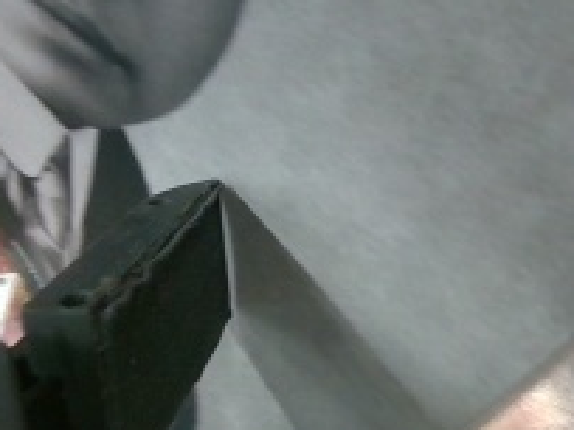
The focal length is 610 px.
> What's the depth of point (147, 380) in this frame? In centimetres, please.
Its depth is about 7.7 centimetres.
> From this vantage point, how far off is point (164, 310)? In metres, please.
That's 0.081 metres.
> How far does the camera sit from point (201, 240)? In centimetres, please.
It's 9.2 centimetres away.
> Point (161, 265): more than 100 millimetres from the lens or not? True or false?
false
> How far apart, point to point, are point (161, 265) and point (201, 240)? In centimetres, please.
Roughly 1.2 centimetres.
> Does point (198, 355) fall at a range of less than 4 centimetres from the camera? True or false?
false
